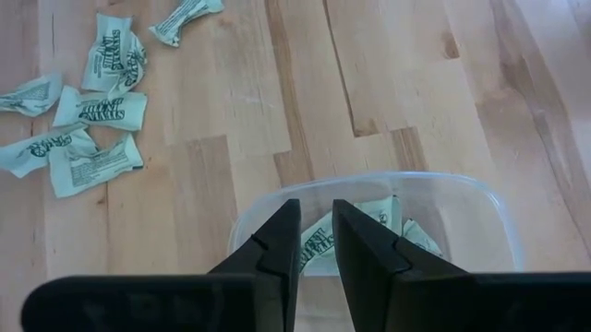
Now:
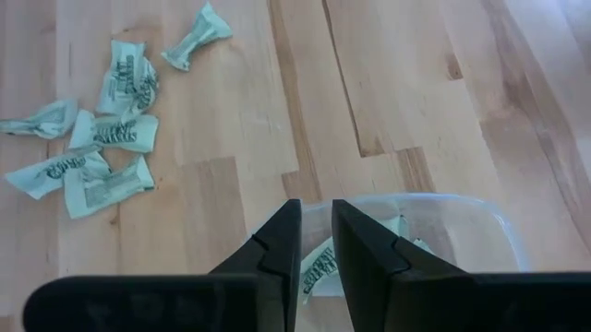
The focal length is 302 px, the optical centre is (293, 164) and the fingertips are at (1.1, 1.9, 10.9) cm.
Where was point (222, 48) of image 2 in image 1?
[213, 23]
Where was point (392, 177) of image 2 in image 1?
[386, 156]
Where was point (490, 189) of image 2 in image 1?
[484, 168]
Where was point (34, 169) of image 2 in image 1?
[17, 147]
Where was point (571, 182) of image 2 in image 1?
[564, 162]
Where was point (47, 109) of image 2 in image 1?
[29, 85]
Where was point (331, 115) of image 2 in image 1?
[324, 95]
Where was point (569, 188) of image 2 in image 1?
[562, 168]
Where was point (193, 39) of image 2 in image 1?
[182, 13]
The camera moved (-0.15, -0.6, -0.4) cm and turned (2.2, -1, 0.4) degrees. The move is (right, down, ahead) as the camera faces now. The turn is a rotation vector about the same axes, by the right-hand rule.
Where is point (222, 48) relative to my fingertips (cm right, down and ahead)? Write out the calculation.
Match in image 1: (213, 23)
Lens distortion: small
Corrected for the turn = (213, 23) rotated by (-2.2, 1, -0.4) degrees = (219, 38)
Shift in y = 38 - 48 = -10 px
Pixels from centre = 38 - 164 = -126 px
Depth = (focal length * move down - pixels from centre * move ahead) / shift = (302 * (-0.6) - (-126) * (-0.4)) / (-10) = (-181.2 - 50.4) / (-10) = -231.6 / (-10) = 23.2 cm
Right of the camera = (x - centre x) * depth / focal length = (222 - 293) * 23.2 / 302 = -5.5 cm
Down from the camera = (y - centre y) * depth / focal length = (48 - 164) * 23.2 / 302 = -8.9 cm
From the fingertips = (right, down, depth) - fingertips = (-5.5, -8.9, 23.2) - (1.1, 1.9, 10.9) = (-6.6, -10.8, 12.3) cm
Between the fingers? no
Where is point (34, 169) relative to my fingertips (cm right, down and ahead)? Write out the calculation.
Match in image 1: (17, 147)
Lens distortion: small
Corrected for the turn = (17, 147) rotated by (-2.2, 1, -0.4) degrees = (27, 161)
Shift in y = 161 - 169 = -8 px, too small to triangulate
Estimated depth ~ 20.7 cm
Right of the camera ~ -18.0 cm
Down from the camera ~ 0.4 cm
From the fingertips = (right, down, depth) - fingertips = (-18.0, 0.4, 20.7) - (1.1, 1.9, 10.9) = (-19.1, -1.5, 9.8) cm
Between the fingers? no
